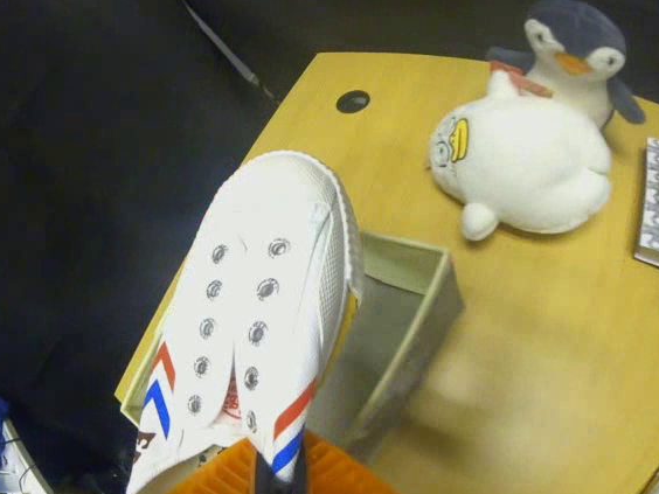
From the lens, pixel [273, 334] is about 0.124 metres away.
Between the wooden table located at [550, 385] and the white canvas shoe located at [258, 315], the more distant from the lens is the wooden table.
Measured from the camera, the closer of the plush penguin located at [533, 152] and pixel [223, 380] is pixel [223, 380].
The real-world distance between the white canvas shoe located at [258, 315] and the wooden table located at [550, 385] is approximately 0.324 metres.
